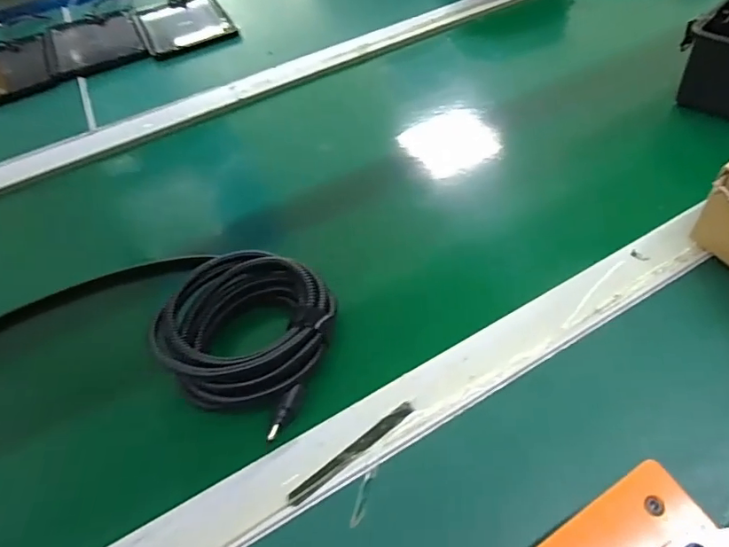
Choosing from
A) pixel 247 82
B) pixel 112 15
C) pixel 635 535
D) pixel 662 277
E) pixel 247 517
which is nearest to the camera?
pixel 635 535

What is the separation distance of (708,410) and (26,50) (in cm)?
85.5

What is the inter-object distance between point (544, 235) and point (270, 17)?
677 mm

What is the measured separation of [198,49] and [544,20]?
0.525m

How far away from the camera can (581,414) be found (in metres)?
0.342

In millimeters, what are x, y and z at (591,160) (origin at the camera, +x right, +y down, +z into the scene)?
(447, -222, 920)

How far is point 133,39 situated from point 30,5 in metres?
0.233

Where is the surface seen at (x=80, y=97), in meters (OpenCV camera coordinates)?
(-0.336, -0.215, 0.624)

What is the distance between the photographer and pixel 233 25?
0.677 m

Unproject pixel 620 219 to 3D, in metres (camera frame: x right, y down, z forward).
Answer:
(0.518, -0.110, 0.947)

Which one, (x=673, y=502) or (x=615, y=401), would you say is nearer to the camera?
(x=673, y=502)

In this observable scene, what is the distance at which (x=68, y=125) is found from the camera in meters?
0.606

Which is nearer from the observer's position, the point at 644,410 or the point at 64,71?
the point at 644,410

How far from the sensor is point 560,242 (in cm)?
101.4

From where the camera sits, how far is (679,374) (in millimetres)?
324

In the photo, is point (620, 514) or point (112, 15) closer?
point (620, 514)

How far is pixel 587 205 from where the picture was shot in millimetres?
976

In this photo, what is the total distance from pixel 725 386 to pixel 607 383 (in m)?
0.072

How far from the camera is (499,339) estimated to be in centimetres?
34.5

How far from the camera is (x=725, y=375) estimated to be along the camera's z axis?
0.311 meters

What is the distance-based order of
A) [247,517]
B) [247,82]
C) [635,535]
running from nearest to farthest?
1. [635,535]
2. [247,517]
3. [247,82]
